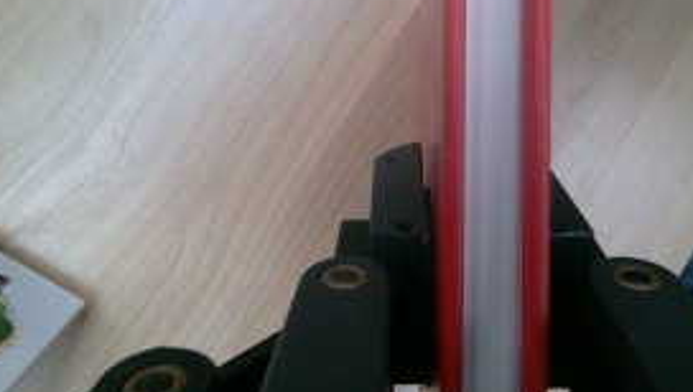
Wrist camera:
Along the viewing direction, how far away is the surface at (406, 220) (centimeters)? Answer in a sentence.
Looking through the camera, the surface at (406, 220) is about 8.5 centimeters away.
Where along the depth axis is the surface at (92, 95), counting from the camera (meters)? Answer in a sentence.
The surface at (92, 95) lies at roughly 0.271 meters from the camera.
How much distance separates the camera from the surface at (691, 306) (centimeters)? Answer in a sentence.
The camera is separated from the surface at (691, 306) by 6.4 centimeters.
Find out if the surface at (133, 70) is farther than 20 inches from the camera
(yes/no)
no
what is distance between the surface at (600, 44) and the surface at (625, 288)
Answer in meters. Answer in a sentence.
The actual distance between the surface at (600, 44) and the surface at (625, 288) is close to 0.290 meters.
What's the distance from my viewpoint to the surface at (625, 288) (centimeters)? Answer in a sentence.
The surface at (625, 288) lies at roughly 6.9 centimeters from the camera.
